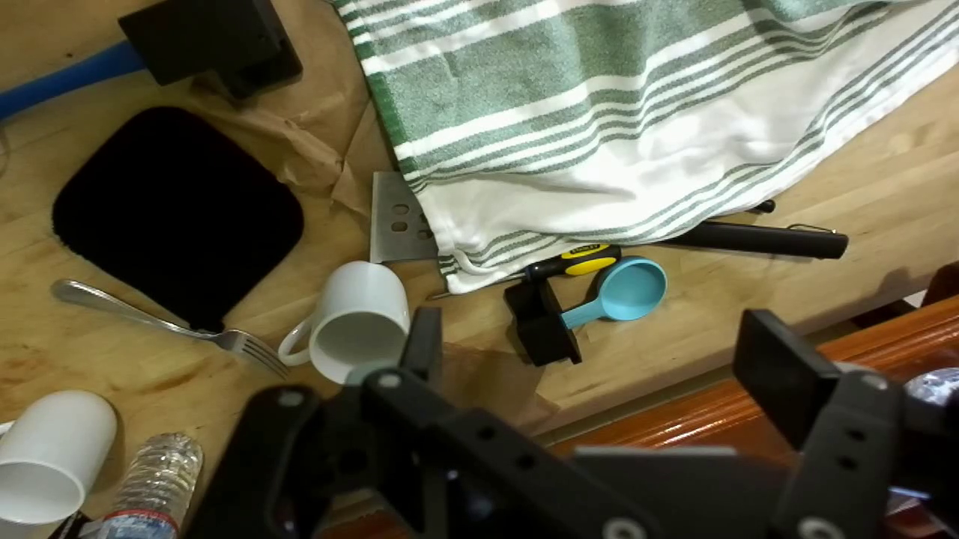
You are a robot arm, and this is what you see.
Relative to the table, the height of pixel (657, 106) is 0.0 centimeters.
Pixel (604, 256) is 2.4 centimeters above the table.
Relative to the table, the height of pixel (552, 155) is 2.5 centimeters.
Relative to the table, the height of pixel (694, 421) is 12.1 centimeters.
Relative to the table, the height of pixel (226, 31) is 4.4 centimeters.
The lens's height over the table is 45.4 centimeters.
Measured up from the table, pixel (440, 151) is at 3.8 centimeters.
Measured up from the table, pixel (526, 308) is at 1.9 centimeters.
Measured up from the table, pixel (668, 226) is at 1.9 centimeters.
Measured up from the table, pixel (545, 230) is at 1.6 centimeters.
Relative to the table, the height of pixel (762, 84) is 0.0 centimeters.
